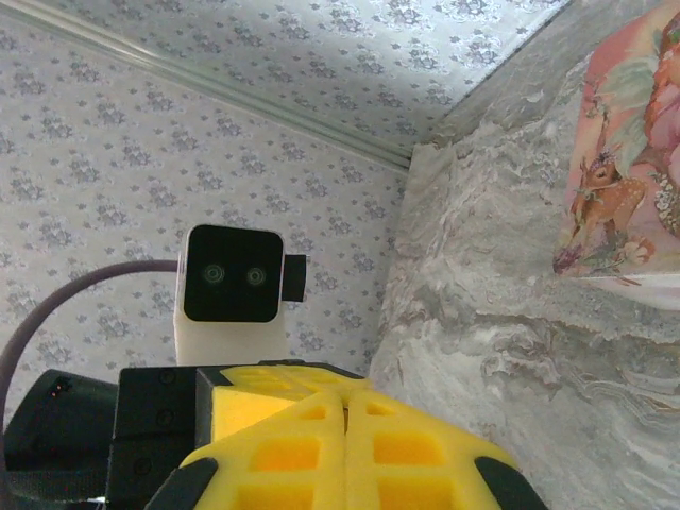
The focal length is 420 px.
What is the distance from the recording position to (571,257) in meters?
0.261

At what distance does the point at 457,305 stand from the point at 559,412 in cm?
19.9

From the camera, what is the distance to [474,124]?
0.621m

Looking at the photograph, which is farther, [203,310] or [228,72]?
[228,72]

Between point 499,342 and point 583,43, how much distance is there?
0.334 m

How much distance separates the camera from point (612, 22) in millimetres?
412

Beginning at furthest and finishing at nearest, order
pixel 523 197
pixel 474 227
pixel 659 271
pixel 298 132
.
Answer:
pixel 298 132, pixel 474 227, pixel 523 197, pixel 659 271

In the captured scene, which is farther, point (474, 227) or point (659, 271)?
point (474, 227)

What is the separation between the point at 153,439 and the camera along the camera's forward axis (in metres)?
0.146

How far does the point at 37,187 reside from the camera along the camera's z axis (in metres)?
0.667

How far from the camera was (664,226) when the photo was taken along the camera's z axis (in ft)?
0.692

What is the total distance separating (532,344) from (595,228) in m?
0.168

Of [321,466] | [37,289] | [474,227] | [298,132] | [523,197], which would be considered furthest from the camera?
[298,132]

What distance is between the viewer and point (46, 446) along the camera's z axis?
7.31 inches

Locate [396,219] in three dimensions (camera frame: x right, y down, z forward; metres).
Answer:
(0.117, -0.076, 0.876)

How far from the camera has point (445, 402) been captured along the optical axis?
1.581ft

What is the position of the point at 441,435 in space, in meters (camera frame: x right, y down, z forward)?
(0.017, 0.030, 0.069)

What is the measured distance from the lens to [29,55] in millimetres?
703

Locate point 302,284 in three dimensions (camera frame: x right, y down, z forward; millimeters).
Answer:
(-19, 14, 199)

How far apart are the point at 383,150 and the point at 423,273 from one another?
1.137 ft

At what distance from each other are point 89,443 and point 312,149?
0.719 m

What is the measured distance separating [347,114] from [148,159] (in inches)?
14.93

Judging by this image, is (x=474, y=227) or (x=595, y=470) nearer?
(x=595, y=470)
